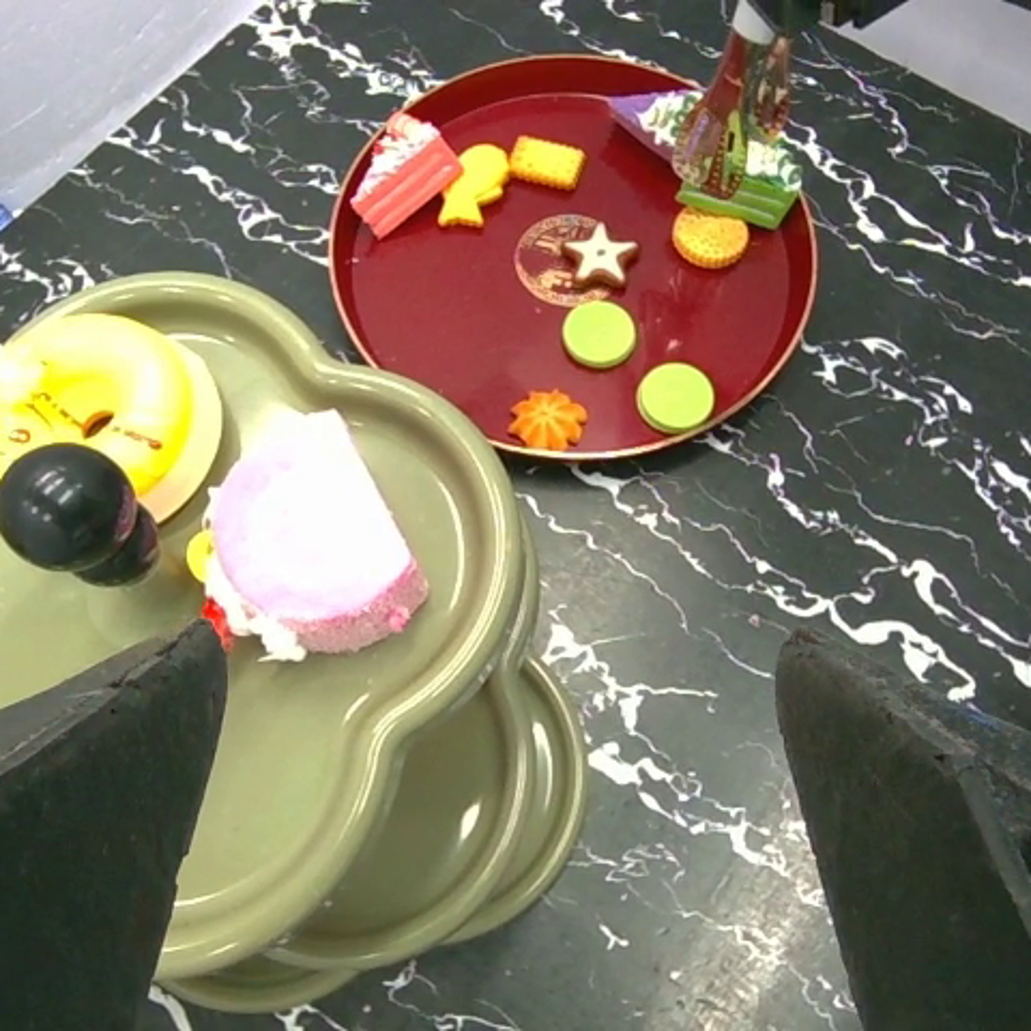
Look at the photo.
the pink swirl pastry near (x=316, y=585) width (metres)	0.051
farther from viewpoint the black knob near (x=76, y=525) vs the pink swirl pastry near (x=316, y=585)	pink swirl pastry
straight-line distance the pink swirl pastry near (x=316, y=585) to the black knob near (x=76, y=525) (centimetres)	5.9
